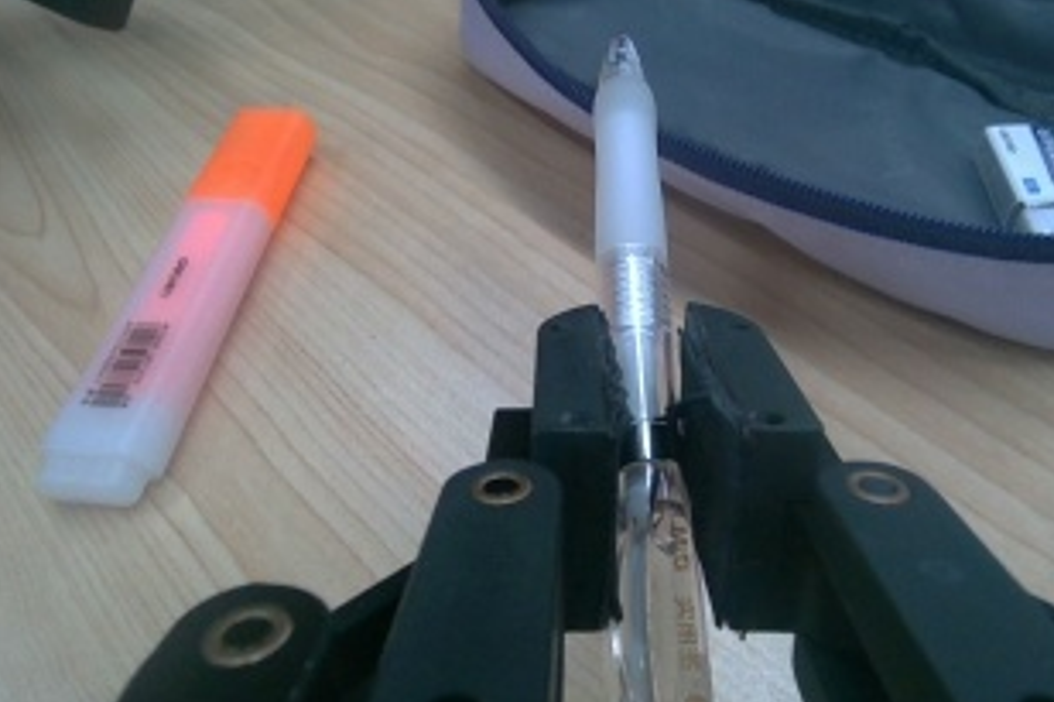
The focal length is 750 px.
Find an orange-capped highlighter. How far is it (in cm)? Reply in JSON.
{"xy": [183, 316], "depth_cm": 17.4}
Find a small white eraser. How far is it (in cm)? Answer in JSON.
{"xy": [1048, 176], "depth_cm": 18.8}
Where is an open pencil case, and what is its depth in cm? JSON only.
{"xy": [884, 70], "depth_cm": 23.5}
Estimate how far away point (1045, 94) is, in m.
0.225
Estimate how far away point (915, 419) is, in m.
0.167
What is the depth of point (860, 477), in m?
0.072
